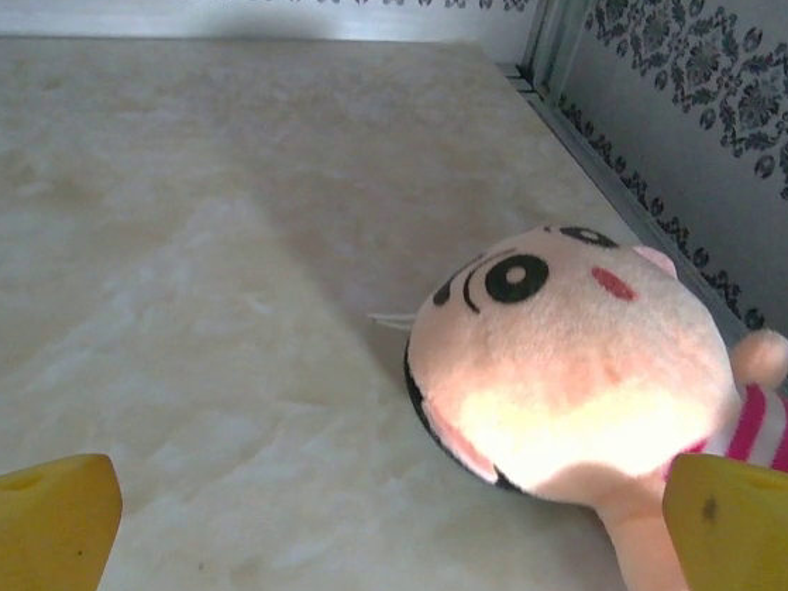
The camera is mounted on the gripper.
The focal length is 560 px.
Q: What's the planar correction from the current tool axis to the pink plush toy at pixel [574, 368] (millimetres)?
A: The in-plane displacement from the gripper axis to the pink plush toy at pixel [574, 368] amounts to 54 millimetres to the right and 24 millimetres down.
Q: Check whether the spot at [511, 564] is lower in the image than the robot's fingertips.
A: Yes.
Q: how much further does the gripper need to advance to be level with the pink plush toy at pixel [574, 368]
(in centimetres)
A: The pink plush toy at pixel [574, 368] is 7 centimetres ahead.
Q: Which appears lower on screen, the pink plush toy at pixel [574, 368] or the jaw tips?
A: In the camera image, the jaw tips appear lower than the pink plush toy at pixel [574, 368].
